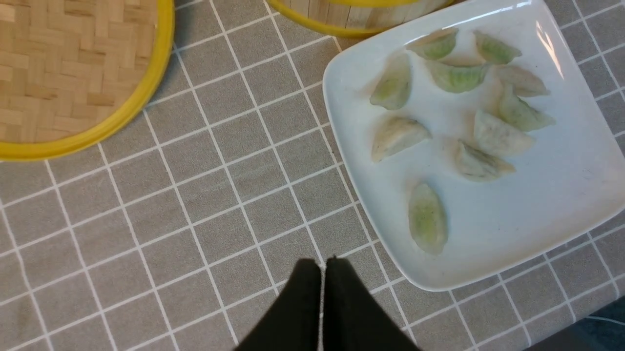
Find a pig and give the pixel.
No pig visible.
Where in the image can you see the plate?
512,219
